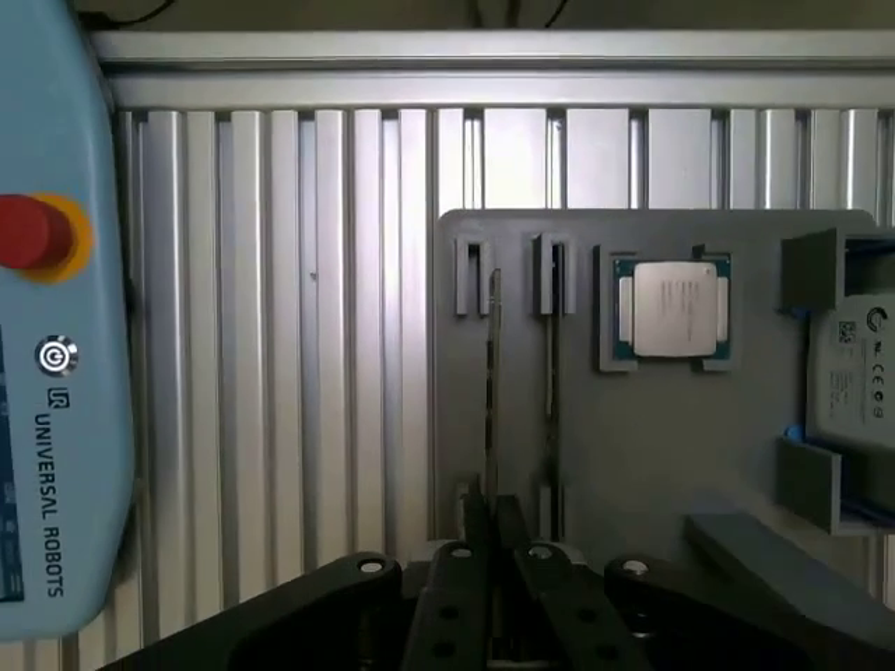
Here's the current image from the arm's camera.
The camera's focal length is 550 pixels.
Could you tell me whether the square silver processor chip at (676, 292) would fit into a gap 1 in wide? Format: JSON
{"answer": false}
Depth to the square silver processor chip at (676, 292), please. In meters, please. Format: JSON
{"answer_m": 0.243}
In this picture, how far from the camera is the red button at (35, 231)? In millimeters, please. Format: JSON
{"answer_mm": 210}
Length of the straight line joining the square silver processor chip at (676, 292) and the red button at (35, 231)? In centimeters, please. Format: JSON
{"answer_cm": 26.3}
